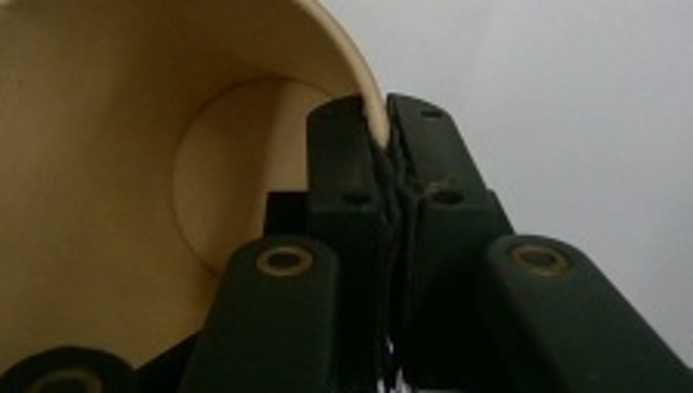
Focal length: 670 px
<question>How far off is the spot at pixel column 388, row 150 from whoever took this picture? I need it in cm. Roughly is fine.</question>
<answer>10 centimetres</answer>
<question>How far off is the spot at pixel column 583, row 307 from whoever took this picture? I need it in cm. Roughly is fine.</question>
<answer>7 centimetres</answer>
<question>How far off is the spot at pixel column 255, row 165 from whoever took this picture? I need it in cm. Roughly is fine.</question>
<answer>18 centimetres</answer>
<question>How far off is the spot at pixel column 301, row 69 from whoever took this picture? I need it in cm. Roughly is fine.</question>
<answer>17 centimetres</answer>
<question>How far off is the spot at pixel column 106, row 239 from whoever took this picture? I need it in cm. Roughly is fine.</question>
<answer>16 centimetres</answer>
